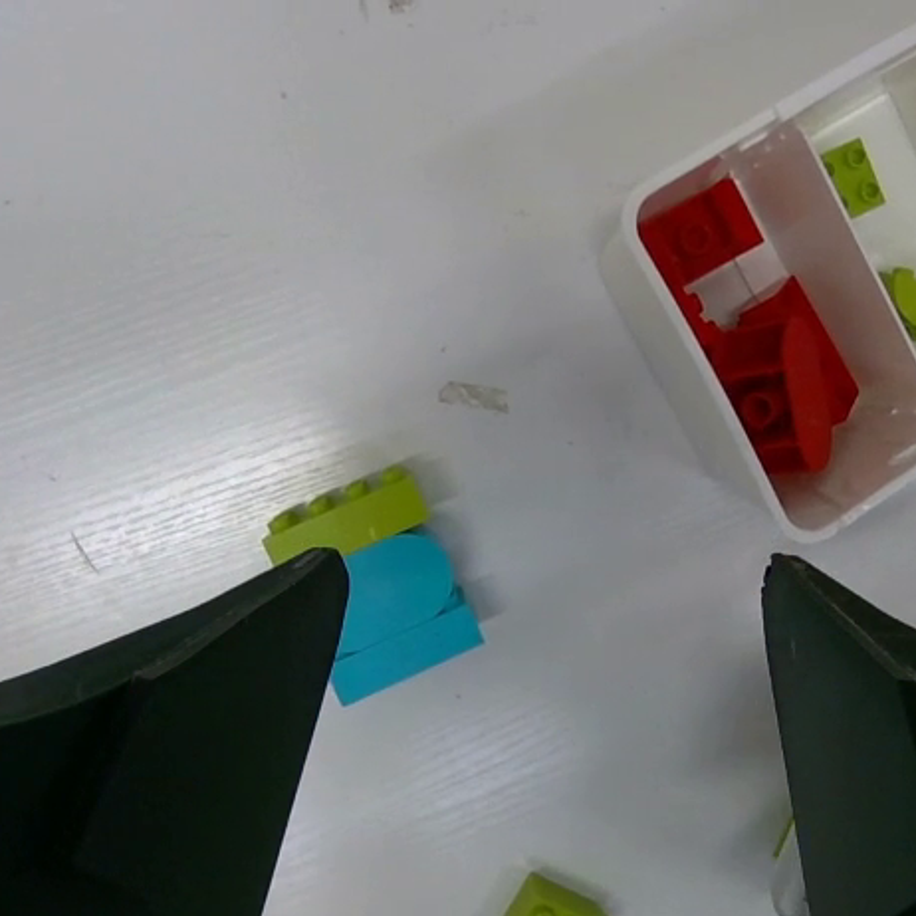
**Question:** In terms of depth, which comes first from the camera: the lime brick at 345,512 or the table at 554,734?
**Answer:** The lime brick is closer to the camera.

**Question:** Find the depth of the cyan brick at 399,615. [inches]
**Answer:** Around 12.5 in.

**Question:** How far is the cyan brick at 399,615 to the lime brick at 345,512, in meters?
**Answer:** That's roughly 0.047 m.

